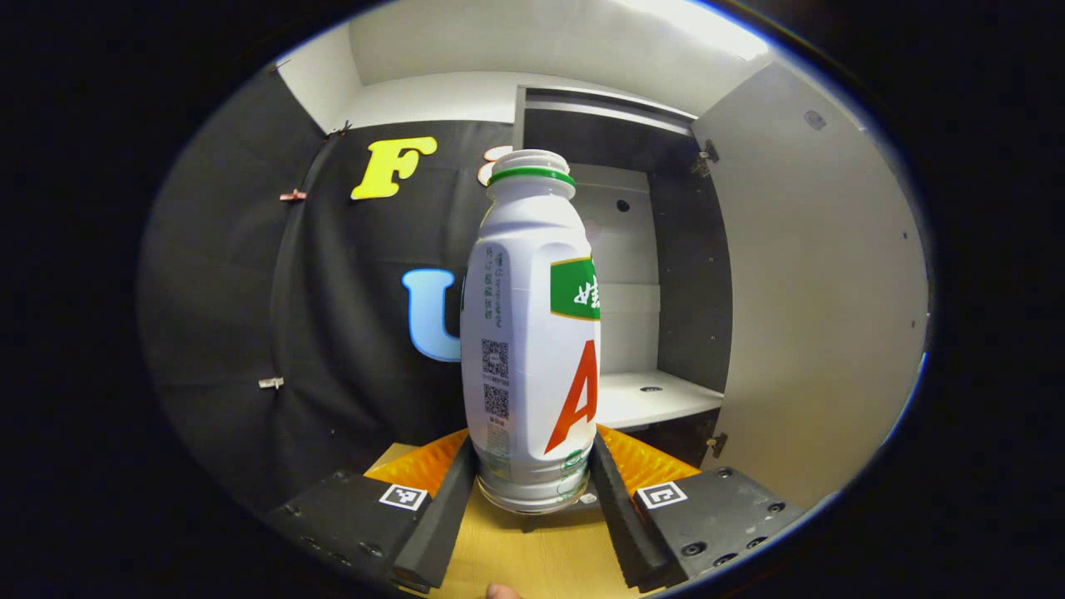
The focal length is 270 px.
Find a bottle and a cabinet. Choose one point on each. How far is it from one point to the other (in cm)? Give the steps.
Bottle: at (531, 333), depth ≈ 8.9 cm
Cabinet: at (666, 274), depth ≈ 59.5 cm
Gap across the image ≈ 34.5 cm
Depth gap = 59.5 − 8.9 = 50.6 cm
Distance = √(gap across the image² + depth gap²) = √(34.5² + 50.6²) = 61.2 cm
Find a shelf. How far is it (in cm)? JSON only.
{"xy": [649, 399], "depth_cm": 39.6}
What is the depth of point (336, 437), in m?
0.633
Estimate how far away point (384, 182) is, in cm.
74.4
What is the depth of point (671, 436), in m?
0.471
